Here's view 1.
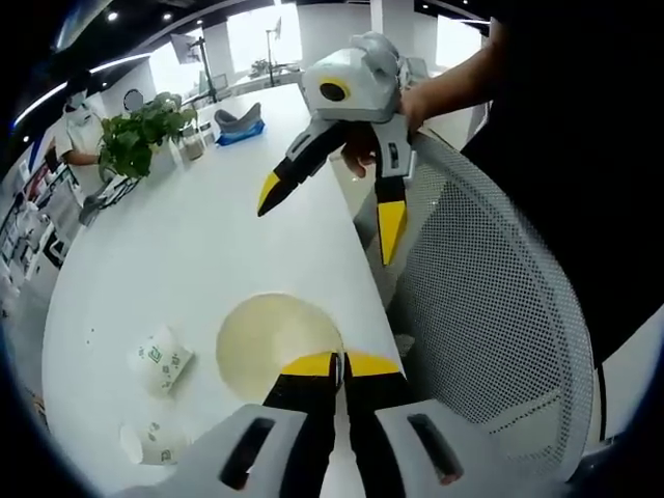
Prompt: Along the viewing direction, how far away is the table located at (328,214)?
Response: 37.4 centimeters

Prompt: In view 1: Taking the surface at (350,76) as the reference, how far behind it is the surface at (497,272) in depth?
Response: 4.9 centimeters

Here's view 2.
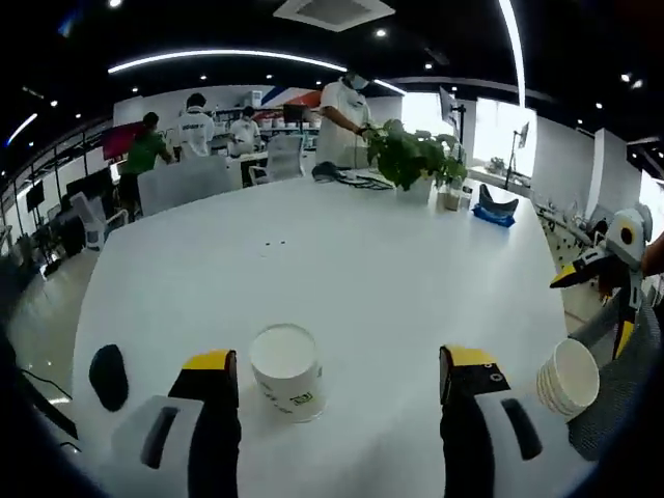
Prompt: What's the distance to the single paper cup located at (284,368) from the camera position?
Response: 13.3 centimeters

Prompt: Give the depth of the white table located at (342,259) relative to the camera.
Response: 41.9 centimeters

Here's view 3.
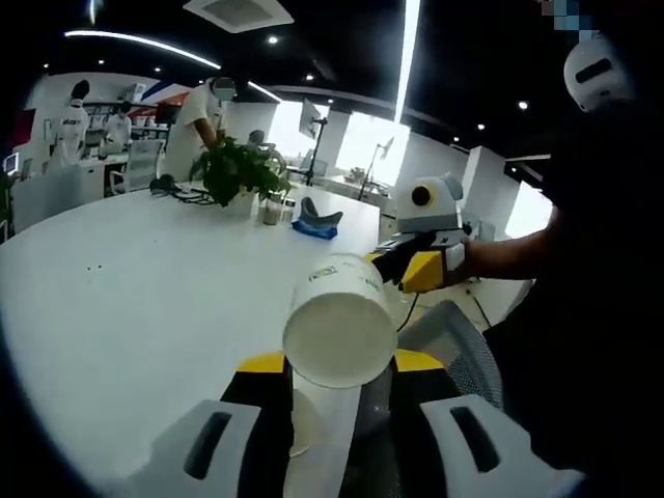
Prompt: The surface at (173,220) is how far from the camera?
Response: 60.4 centimeters

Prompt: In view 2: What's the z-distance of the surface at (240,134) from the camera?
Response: 320.7 centimeters

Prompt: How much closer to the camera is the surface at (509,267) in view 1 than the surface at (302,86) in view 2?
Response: 470.5 centimeters

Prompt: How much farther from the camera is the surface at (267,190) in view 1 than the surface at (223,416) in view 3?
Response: 17.7 centimeters

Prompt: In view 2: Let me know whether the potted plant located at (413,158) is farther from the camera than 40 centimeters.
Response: yes

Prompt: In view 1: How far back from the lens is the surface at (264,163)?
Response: 50.8 centimeters

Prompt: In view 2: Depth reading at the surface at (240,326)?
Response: 26.1 centimeters

